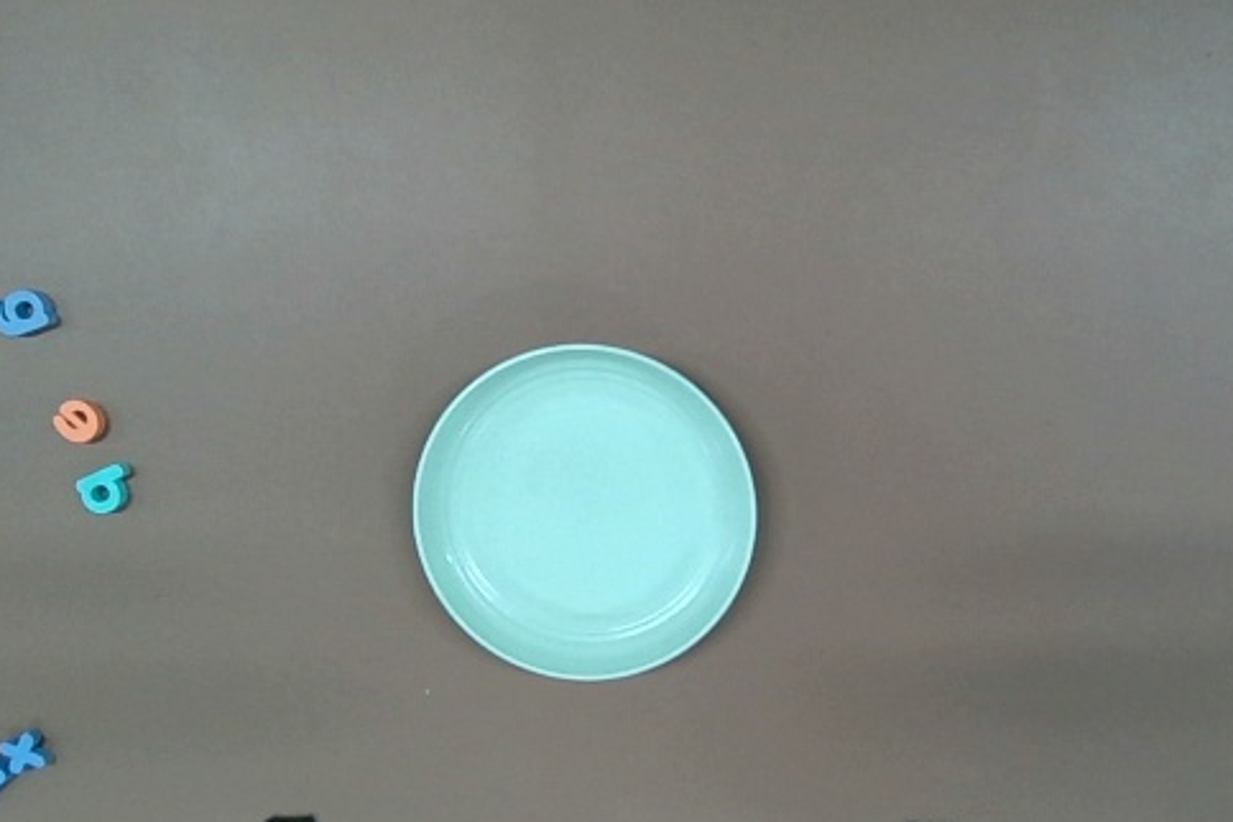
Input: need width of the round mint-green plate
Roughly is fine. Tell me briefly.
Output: Roughly 20 cm.
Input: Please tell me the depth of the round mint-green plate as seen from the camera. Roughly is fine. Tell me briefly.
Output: Looks like 59 cm.
